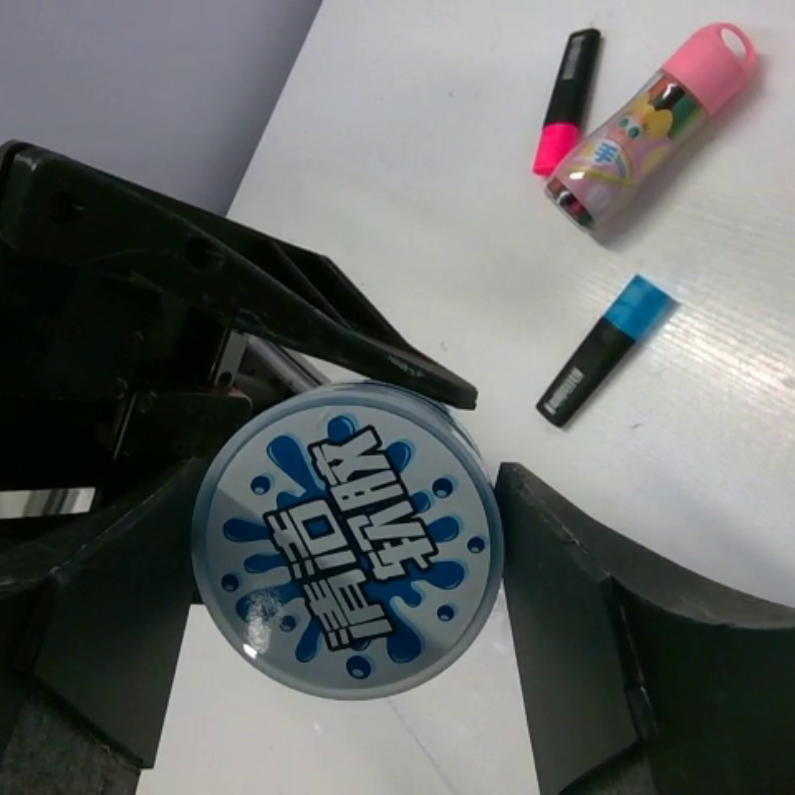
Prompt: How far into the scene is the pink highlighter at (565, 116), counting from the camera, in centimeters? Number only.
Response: 44.7

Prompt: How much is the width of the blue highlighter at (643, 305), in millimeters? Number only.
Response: 25

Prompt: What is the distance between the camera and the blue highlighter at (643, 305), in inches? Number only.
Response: 15.3

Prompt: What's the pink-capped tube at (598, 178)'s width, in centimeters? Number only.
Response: 3.9

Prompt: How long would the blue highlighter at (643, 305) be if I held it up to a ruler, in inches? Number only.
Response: 4.0

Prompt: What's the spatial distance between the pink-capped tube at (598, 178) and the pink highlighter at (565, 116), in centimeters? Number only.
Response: 8.3

